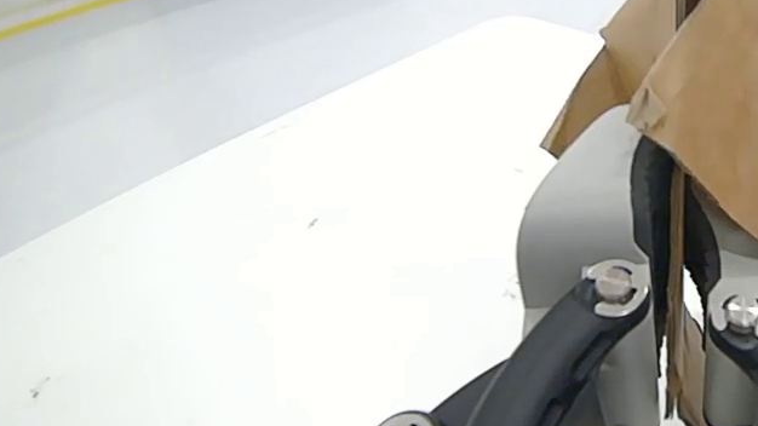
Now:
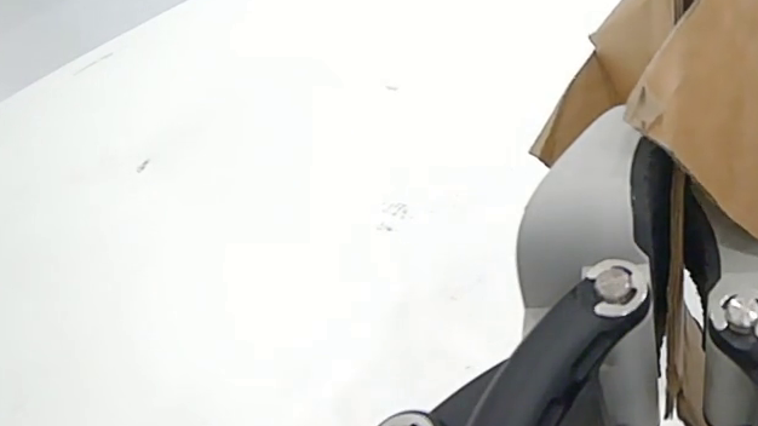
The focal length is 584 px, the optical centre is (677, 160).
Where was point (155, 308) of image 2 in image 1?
[316, 348]
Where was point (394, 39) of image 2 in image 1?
[520, 126]
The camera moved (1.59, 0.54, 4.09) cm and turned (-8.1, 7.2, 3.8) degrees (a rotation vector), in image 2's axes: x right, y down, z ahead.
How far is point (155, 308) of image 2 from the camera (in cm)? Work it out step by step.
Match in image 1: (316, 348)
Lens distortion: too large to triangulate
Depth ≈ 28.3 cm
